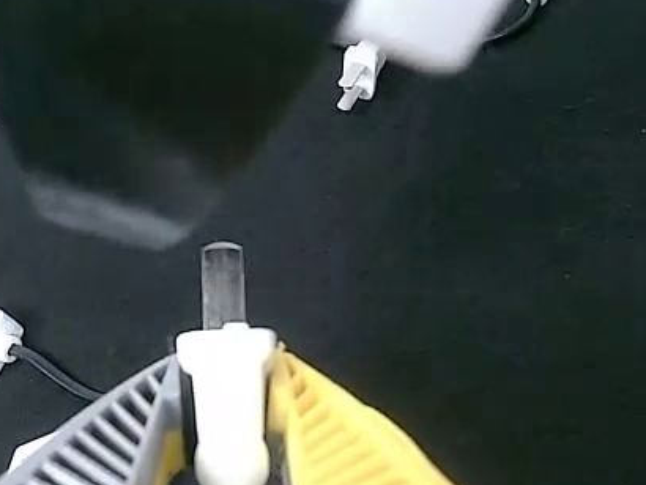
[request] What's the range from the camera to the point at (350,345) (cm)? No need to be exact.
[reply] Roughly 24 centimetres.
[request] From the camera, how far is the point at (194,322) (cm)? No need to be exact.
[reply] 28 centimetres or so.
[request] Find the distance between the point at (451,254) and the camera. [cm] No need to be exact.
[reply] 25 centimetres.
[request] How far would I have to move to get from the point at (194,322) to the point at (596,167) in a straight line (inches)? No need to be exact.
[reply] 6 inches or so.
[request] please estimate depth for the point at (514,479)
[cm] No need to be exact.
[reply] That's 20 centimetres.
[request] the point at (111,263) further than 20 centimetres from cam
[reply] yes
